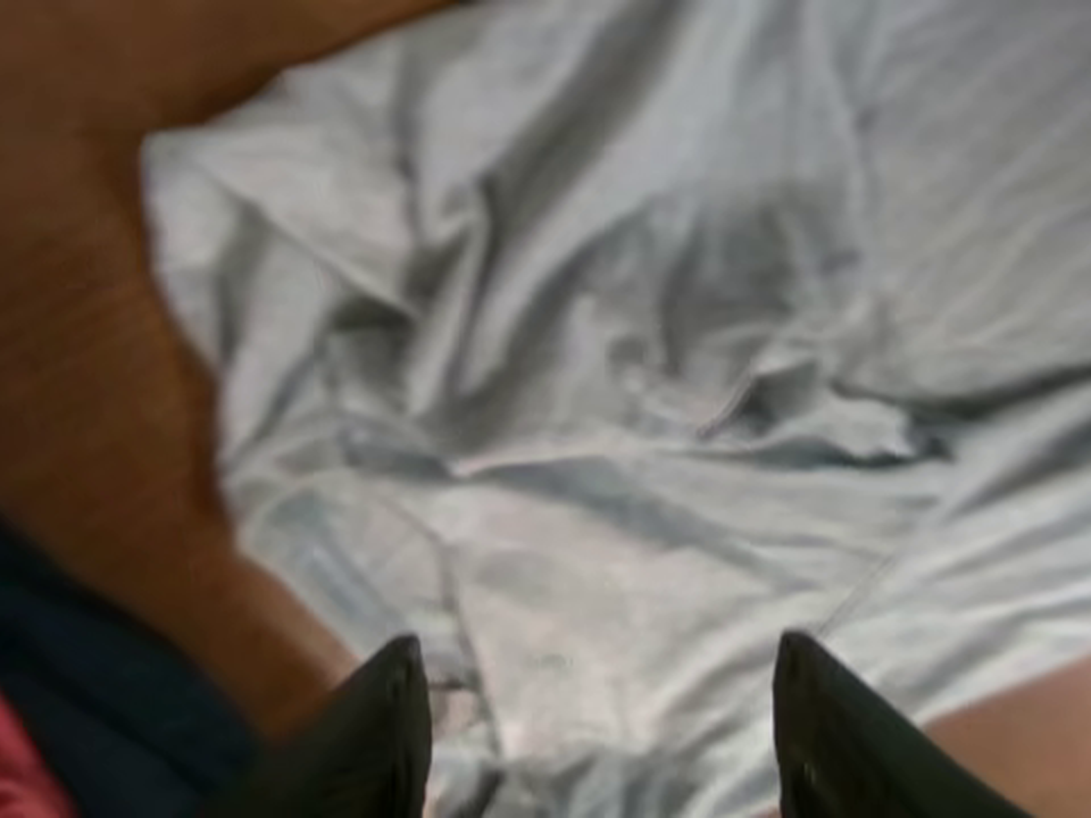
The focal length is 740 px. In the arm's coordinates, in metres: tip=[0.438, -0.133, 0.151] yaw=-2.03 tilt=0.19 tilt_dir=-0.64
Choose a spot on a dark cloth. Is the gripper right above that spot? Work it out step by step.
Dark cloth: at (14, 662)
Spot straight below the gripper: (589, 419)
Gap right in the picture ~ -0.181 m
Gap up in the picture ~ -0.081 m
Picture right, in the arm's axes = (cos(yaw), sin(yaw)) = (cos(-2.03), sin(-2.03)) = (-0.443, -0.896)
Picture up, in the arm's axes = (-sin(yaw), cos(yaw)) = (0.896, -0.443)
Move = gap right * picture right + gap up * picture up = -0.181 * (-0.443, -0.896) + (-0.081) * (0.896, -0.443) = (0.008, 0.198) m
New position = tip + move = (0.438, -0.133) + (0.008, 0.198) = (0.446, 0.065) m
Distance to move = sqrt(0.008**2 + 0.198**2) = 0.198 m
Lined up (within 0.02 m)? 0.198 >= 0.02, so no
